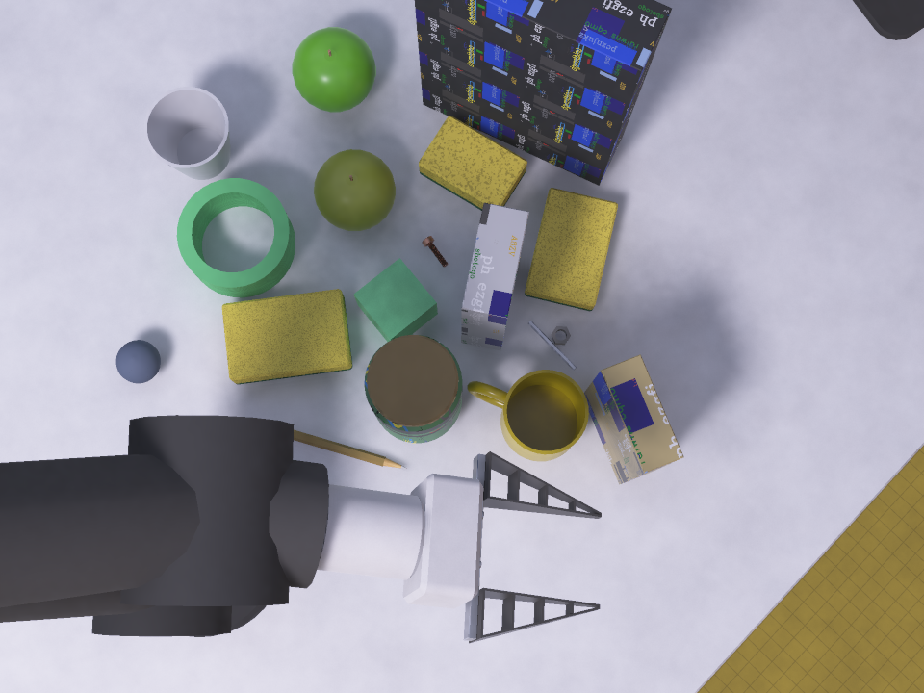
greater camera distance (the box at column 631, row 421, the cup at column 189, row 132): the cup
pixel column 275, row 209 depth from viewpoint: 1.20 m
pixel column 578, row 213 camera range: 1.22 m
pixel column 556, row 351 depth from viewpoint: 1.22 m
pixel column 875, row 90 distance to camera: 1.27 m
